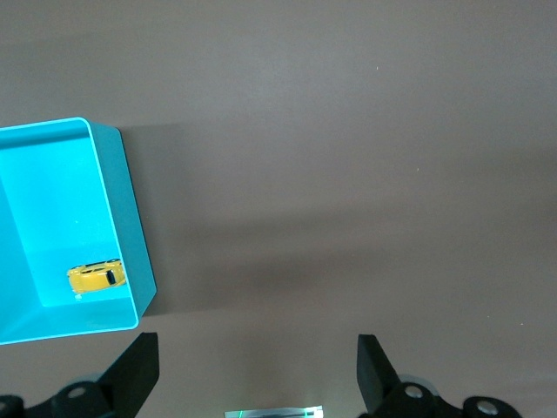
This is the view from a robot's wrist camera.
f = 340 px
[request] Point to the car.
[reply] [95, 278]
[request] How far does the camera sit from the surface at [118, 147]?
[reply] 0.540 m.
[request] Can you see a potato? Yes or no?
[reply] No.
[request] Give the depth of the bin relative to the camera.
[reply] 0.540 m.
